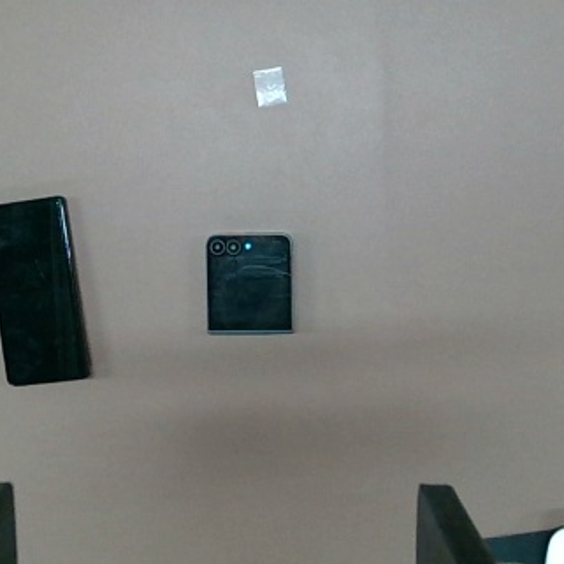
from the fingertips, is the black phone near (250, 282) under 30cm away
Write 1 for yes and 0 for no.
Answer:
0
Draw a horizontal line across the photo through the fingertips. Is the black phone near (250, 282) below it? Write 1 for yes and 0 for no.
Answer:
0
